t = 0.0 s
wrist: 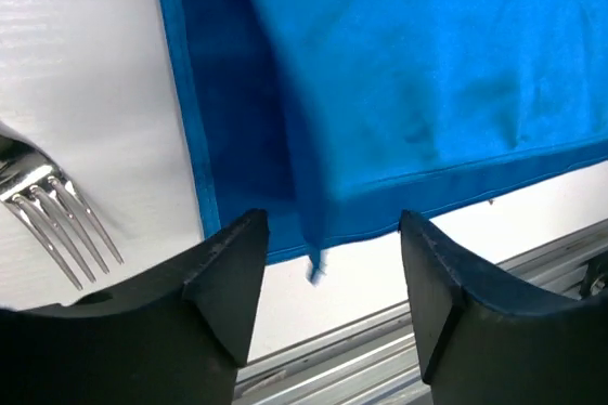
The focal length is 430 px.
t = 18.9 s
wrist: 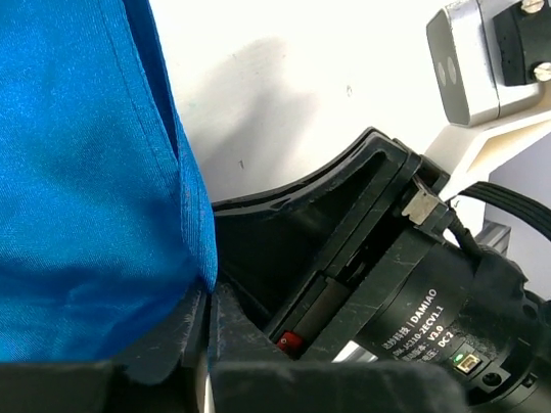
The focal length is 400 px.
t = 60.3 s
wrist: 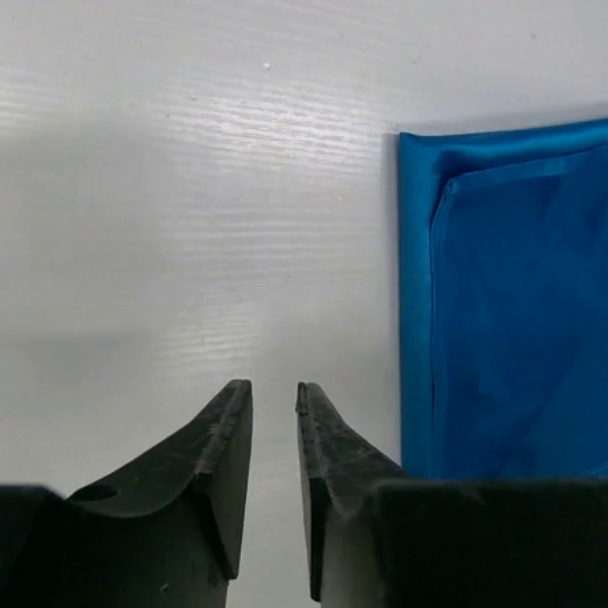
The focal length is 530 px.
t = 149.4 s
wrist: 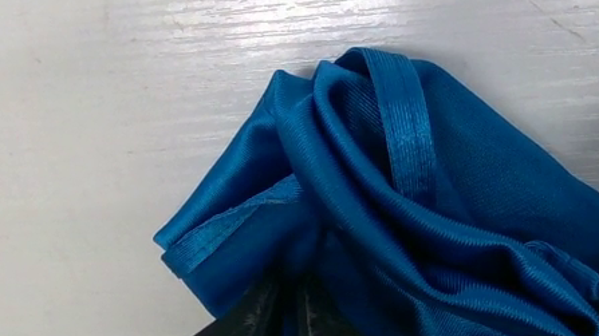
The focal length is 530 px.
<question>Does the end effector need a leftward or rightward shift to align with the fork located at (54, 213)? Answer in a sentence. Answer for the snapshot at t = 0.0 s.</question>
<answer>To center on the fork located at (54, 213), the arm must translate left.</answer>
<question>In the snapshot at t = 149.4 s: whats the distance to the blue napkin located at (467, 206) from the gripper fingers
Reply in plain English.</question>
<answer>Distance from the fingertips to the blue napkin located at (467, 206): 2.2 inches.</answer>
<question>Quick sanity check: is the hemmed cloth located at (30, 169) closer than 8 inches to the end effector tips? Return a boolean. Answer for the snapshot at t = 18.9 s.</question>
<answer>True</answer>
